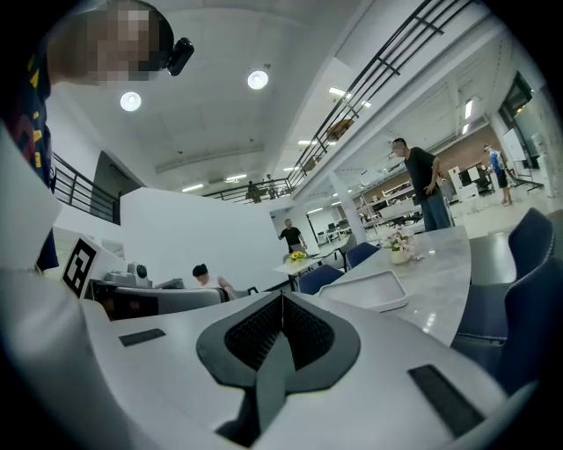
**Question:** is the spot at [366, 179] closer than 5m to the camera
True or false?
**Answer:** True

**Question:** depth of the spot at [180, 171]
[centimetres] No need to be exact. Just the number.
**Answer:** 465

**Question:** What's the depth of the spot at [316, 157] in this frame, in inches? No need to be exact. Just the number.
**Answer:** 150

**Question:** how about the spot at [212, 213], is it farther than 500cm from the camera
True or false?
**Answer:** False

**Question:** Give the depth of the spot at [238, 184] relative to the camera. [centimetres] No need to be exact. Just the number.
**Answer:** 644

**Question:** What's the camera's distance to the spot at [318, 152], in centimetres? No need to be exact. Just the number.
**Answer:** 373

